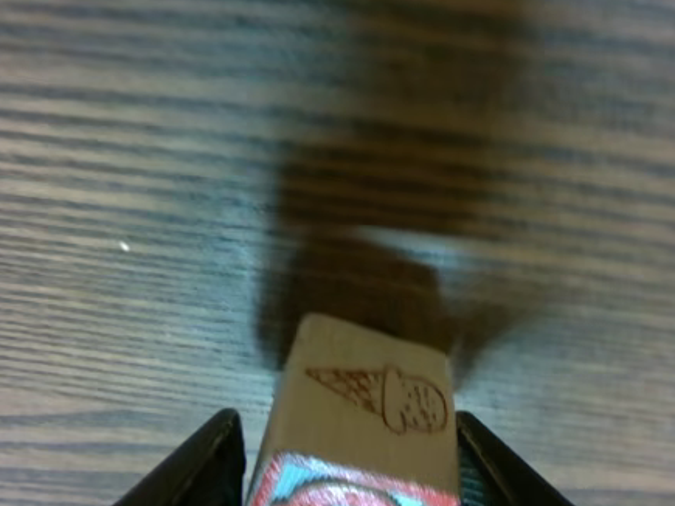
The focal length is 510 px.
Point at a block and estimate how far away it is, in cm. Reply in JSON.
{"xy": [354, 475], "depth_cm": 7.2}
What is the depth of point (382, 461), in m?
0.074
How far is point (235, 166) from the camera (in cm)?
8.2
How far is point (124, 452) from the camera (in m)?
0.129
